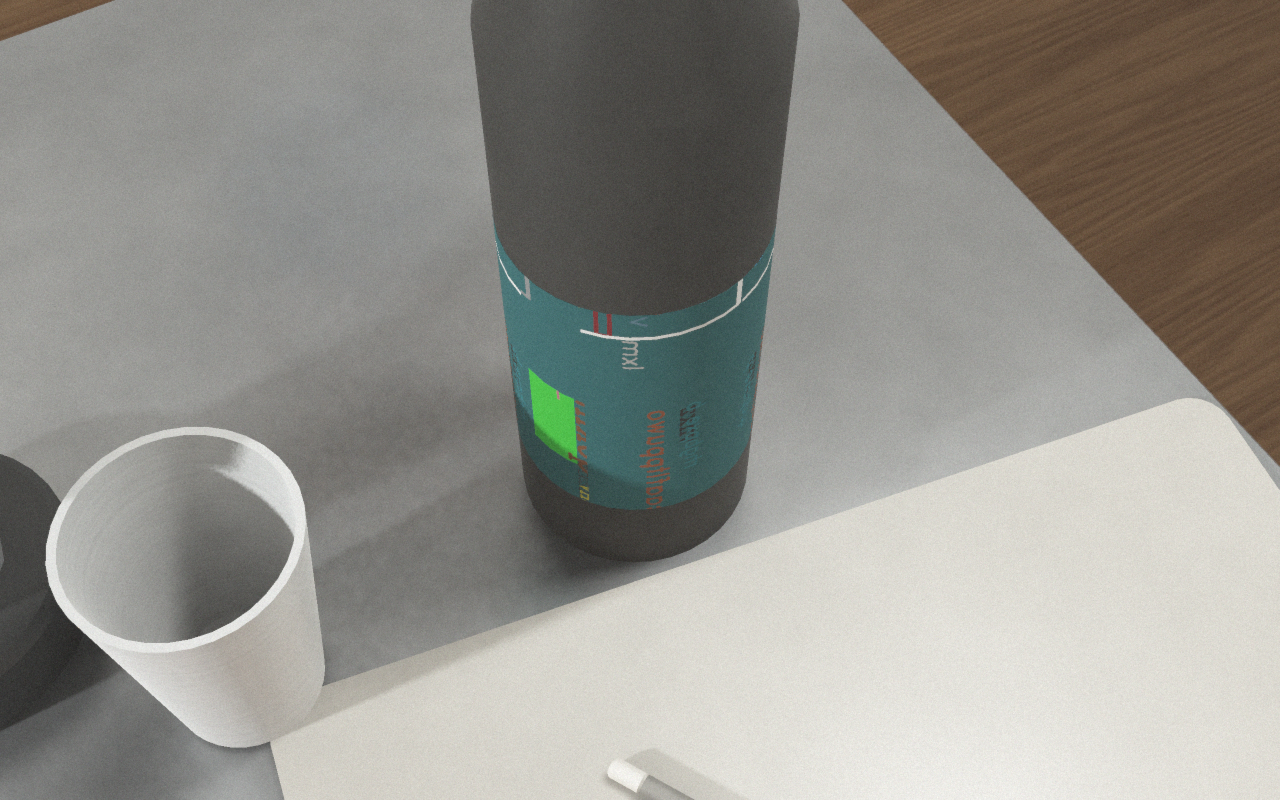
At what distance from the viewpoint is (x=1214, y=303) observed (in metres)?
1.559

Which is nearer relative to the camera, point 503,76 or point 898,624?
point 503,76

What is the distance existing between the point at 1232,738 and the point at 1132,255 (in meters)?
1.125

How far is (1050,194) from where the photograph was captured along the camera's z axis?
5.377 feet

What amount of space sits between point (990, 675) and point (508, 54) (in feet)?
0.964

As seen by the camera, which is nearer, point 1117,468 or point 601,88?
point 601,88

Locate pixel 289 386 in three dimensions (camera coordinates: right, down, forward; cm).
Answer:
(-14.2, -0.5, 62.7)

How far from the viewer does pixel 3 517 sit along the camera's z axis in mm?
553

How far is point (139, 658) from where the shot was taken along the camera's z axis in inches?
17.83

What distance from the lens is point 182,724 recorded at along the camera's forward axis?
0.547 m

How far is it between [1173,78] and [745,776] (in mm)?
1412

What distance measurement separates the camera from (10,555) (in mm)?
545

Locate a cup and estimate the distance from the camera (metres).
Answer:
[193,572], 0.539 metres

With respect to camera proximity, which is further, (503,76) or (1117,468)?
(1117,468)

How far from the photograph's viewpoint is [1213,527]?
0.590 meters

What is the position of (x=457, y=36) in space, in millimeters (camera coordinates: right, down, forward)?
(-87, -173, 739)

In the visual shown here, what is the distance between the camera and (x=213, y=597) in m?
0.553

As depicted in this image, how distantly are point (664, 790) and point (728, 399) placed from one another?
0.441 ft
